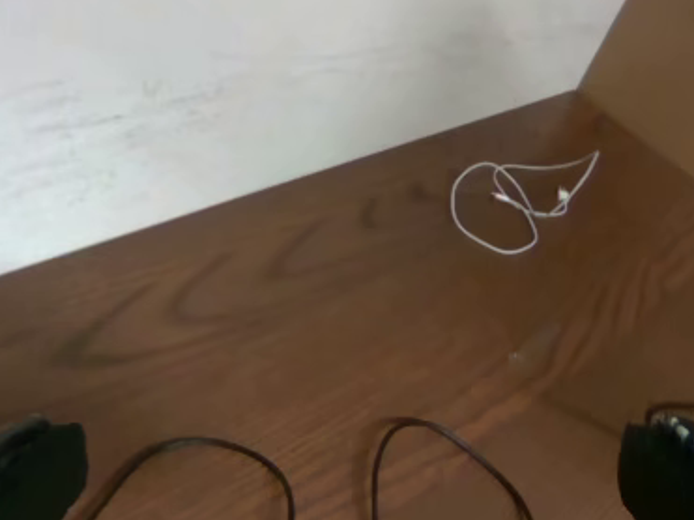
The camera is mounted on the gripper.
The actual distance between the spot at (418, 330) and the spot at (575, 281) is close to 0.226 metres.
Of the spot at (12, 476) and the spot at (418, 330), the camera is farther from the spot at (418, 330).
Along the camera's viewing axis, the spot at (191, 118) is 0.541 metres out.
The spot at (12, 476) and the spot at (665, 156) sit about 1.047 metres from each other.
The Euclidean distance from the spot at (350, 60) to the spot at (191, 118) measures 0.182 metres.
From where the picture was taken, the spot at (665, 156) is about 0.949 metres away.
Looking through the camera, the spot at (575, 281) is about 0.705 metres away.
